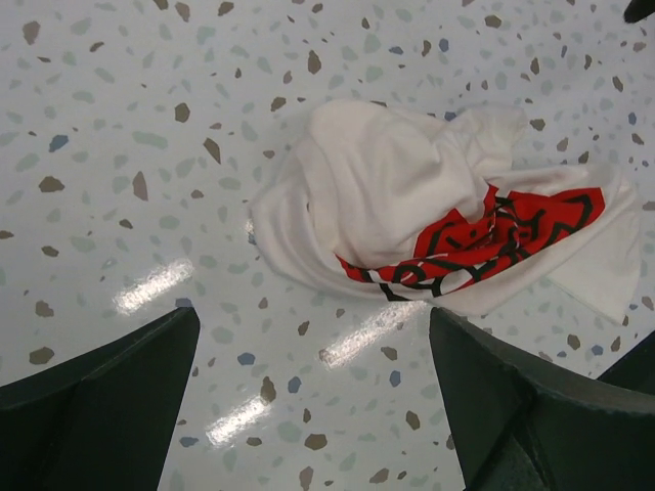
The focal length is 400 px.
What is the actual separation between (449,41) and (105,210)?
1.291ft

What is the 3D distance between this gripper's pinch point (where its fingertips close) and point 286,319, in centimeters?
23.8

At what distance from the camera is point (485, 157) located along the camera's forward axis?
41.2cm

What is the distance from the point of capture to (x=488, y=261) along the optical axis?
34.6 cm

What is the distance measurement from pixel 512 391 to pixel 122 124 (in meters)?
0.391

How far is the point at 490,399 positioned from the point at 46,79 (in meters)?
0.435

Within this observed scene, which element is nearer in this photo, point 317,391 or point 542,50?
point 317,391

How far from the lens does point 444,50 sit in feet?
1.425

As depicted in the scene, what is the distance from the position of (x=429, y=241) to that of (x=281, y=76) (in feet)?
0.719

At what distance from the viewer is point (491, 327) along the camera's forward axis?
1.378 feet

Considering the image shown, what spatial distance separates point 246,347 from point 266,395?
0.049 m

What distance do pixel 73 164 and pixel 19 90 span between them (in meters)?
0.078

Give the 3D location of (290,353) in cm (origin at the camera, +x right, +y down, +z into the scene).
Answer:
(-4.2, 9.9, 37.7)

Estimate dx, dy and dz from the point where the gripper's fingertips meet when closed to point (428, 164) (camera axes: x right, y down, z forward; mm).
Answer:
(85, -94, 179)

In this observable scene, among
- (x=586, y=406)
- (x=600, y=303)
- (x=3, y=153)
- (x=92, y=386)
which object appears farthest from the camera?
(x=600, y=303)

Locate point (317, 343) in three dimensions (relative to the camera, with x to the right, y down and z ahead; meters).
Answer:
(-0.016, 0.091, 0.383)

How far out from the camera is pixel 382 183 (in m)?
0.336

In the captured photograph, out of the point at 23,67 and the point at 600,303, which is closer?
the point at 23,67

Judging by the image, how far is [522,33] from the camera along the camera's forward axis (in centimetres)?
45.6

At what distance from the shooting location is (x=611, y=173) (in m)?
0.462

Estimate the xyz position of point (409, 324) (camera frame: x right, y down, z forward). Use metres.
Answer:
(0.076, 0.077, 0.402)

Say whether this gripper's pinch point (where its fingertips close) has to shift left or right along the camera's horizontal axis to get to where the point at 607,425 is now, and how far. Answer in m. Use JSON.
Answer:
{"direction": "right", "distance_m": 0.046}

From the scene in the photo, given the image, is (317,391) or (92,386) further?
(317,391)

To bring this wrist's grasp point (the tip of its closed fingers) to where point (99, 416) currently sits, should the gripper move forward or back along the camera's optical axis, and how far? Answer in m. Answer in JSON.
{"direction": "back", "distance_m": 0.063}

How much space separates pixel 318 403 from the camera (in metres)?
0.379

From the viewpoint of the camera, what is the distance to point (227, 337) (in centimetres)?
36.7

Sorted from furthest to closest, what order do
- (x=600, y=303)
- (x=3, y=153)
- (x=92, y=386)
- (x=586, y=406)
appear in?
(x=600, y=303) → (x=3, y=153) → (x=92, y=386) → (x=586, y=406)
